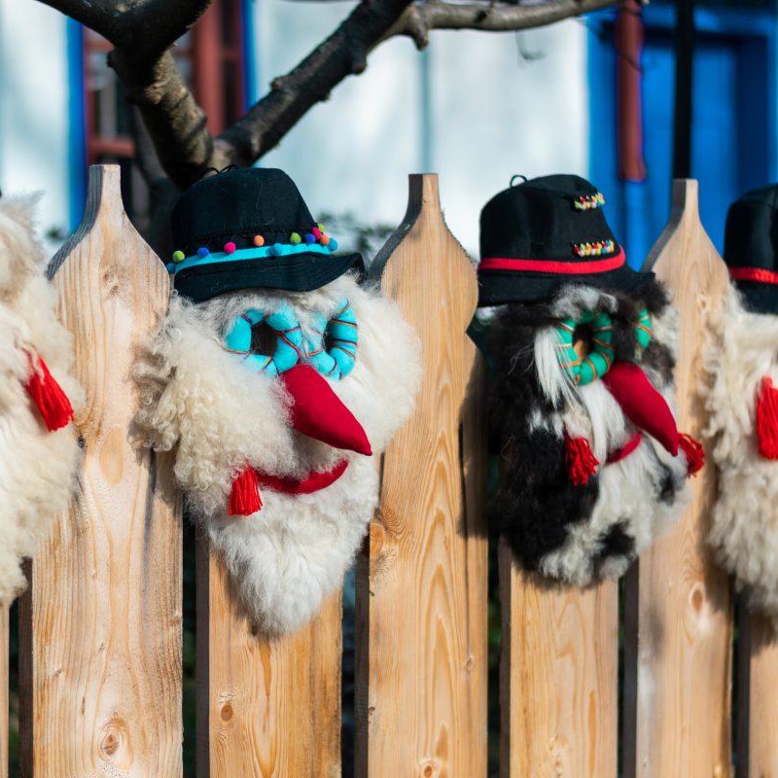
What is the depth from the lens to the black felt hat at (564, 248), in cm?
218.2
